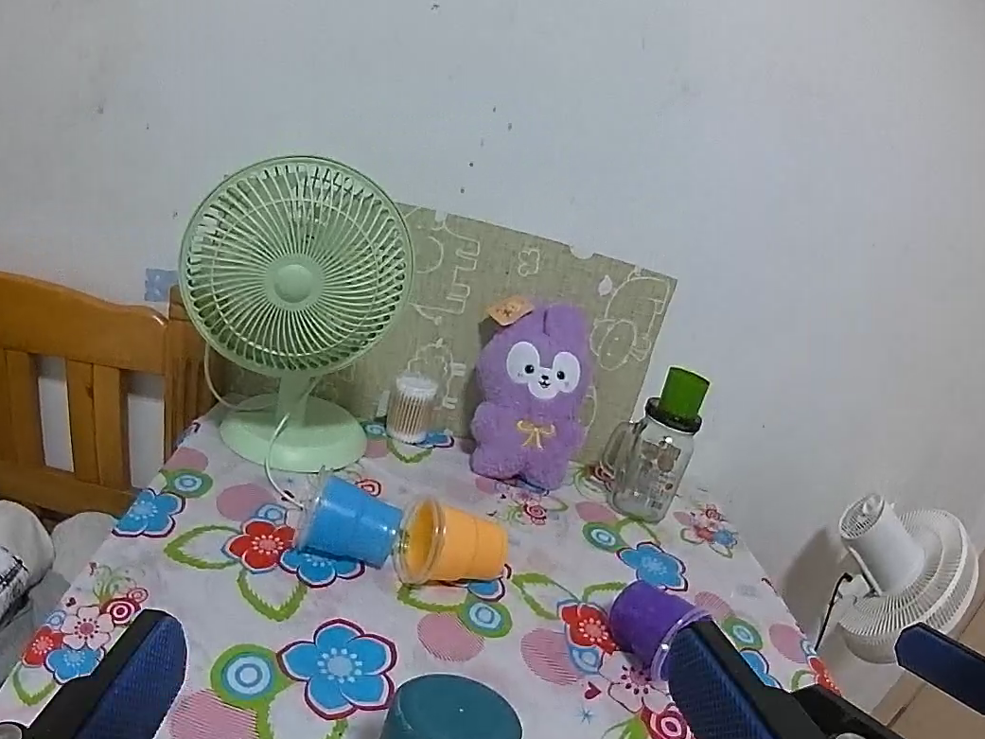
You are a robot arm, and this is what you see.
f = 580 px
1. If a horizontal line swept up the image from its bottom edge, which would it touch first, the orange cup at 441,546 or the green lid?
A. the green lid
B. the orange cup
B
2. If your backpack had only a little room left, which would be easier to squeeze in: the blue plastic cup at 346,520 or the purple plush toy?
A. the blue plastic cup
B. the purple plush toy
A
3. To approach the blue plastic cup at 346,520 from the side away from the purple plush toy, do I come in from the right or left, in the camera view?
A. right
B. left
B
4. Sorting the green lid and the orange cup at 441,546 by pixel x in descending order, which comes first, the orange cup at 441,546 or the green lid?
A. the orange cup
B. the green lid
B
5. In a selfie-style mirrored version of this photo, is the green lid on the left side?
A. no
B. yes
B
6. Which of the blue plastic cup at 346,520 or the purple plush toy would need the larger backdrop to be photographed in full?
A. the blue plastic cup
B. the purple plush toy
B
